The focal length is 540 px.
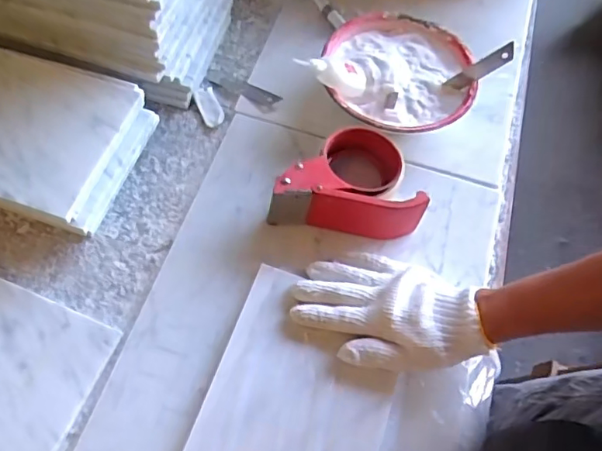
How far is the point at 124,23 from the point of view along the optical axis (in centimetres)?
52.7

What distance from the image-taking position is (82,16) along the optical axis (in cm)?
53.7

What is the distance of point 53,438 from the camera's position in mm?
446

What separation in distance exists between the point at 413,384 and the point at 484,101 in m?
0.342

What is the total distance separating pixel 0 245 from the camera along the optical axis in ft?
1.738

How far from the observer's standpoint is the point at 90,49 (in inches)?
22.86

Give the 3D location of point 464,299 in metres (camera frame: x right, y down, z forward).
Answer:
(0.142, 0.065, 0.478)

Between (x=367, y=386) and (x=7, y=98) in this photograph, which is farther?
(x=7, y=98)

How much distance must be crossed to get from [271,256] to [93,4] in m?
0.304

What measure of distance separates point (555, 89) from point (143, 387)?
1439mm

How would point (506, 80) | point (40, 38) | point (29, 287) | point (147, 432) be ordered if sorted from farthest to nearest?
point (506, 80) > point (40, 38) > point (29, 287) > point (147, 432)

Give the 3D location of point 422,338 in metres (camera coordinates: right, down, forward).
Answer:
(0.102, 0.095, 0.461)

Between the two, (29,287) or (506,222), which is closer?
(29,287)

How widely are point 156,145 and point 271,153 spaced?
0.431ft

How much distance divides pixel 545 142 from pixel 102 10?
1.333m

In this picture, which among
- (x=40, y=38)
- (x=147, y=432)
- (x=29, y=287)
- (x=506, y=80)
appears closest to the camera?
(x=147, y=432)

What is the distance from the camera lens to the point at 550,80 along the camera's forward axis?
151.7cm

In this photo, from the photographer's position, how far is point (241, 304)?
1.670ft

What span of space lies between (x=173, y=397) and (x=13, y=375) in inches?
5.65

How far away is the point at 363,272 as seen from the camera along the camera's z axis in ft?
1.667

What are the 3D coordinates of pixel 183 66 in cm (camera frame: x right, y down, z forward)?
(-13.4, -18.1, 60.7)

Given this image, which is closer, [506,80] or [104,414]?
[104,414]

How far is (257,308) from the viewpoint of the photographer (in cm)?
50.0
